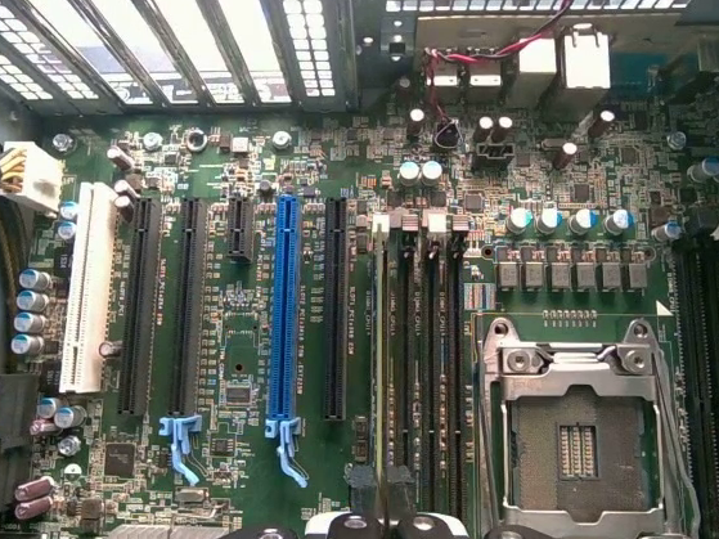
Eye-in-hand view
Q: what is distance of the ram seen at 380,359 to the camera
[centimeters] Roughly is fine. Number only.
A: 20
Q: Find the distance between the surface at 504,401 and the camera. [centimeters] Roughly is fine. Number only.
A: 20
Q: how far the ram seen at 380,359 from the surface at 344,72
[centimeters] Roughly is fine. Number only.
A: 11
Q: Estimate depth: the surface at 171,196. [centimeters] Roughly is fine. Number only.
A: 22
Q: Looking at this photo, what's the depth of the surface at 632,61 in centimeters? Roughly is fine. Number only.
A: 22
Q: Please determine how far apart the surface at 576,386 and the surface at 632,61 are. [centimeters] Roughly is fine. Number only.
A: 14
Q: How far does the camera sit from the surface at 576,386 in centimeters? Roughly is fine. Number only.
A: 20
